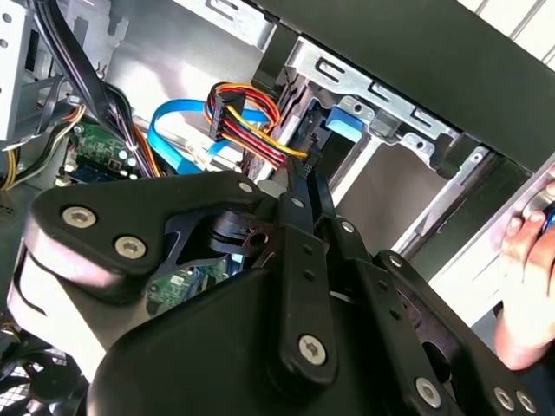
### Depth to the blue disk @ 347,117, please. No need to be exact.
~16 centimeters

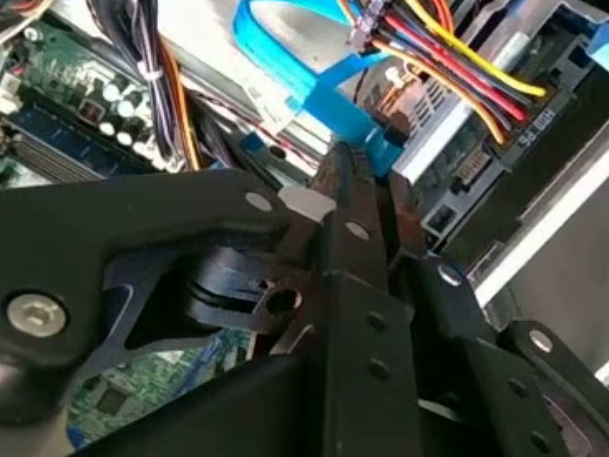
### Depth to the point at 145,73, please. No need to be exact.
~25 centimeters

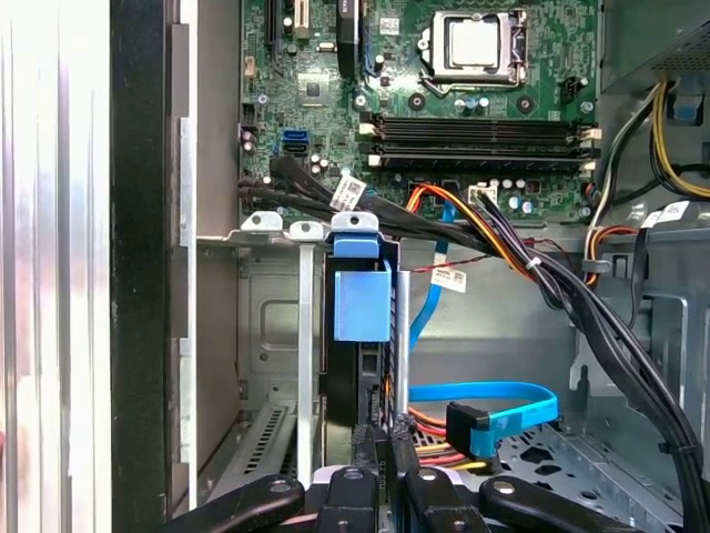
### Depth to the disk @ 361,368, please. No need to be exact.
~17 centimeters

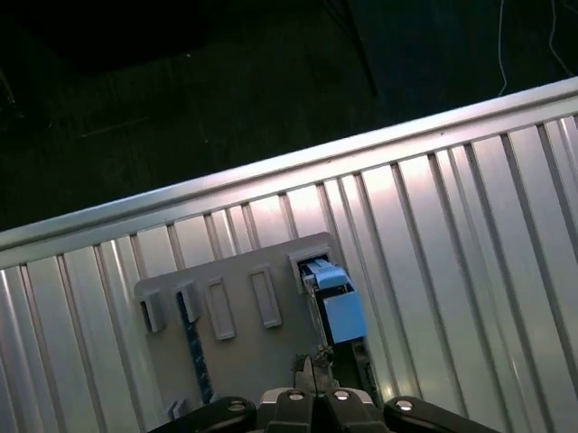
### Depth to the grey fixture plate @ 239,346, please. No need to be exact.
~35 centimeters

